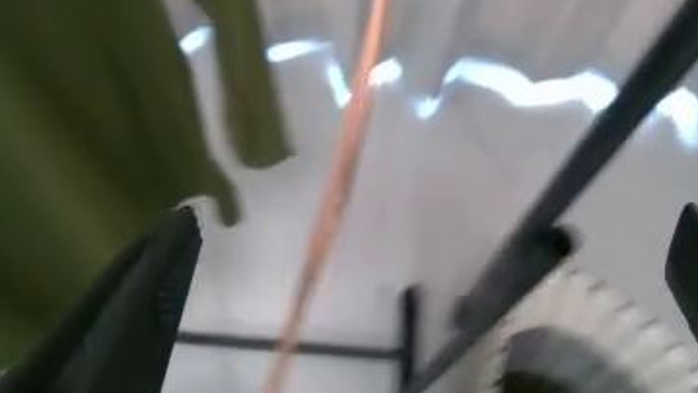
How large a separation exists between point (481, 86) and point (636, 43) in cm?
32.6

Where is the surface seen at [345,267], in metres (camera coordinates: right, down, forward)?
(-0.006, 0.135, 1.188)

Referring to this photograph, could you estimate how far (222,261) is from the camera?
120.6 centimetres

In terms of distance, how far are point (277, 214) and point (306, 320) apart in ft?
0.730

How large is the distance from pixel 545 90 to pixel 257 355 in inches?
32.24

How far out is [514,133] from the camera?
1311mm

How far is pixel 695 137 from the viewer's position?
4.255 feet

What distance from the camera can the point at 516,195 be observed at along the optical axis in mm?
1246

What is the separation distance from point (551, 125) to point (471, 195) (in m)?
0.245

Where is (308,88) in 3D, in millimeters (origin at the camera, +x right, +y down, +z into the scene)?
(-85, -231, 1381)

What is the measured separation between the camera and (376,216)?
1234mm

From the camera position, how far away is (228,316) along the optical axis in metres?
1.158

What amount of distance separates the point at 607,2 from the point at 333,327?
31.06 inches

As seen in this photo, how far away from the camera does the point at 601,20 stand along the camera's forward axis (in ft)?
3.968

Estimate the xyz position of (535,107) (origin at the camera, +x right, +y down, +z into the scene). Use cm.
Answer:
(40.1, -18.9, 133.9)

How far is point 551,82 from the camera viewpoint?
1.365 metres

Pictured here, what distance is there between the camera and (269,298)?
1169 mm
